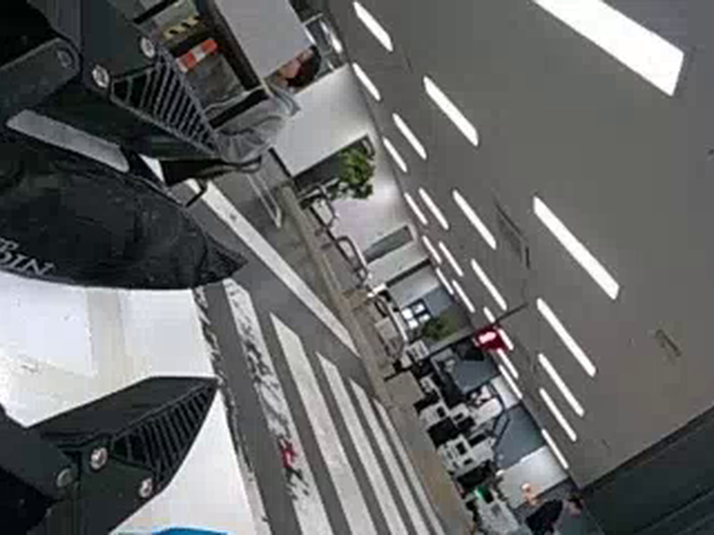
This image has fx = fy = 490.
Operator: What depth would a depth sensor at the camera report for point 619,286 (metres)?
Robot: 4.10 metres
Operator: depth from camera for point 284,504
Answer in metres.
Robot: 2.37 metres
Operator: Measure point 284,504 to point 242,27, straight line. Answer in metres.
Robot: 2.12 metres
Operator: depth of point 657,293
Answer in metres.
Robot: 3.60 metres
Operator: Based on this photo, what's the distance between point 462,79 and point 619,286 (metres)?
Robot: 2.59 metres
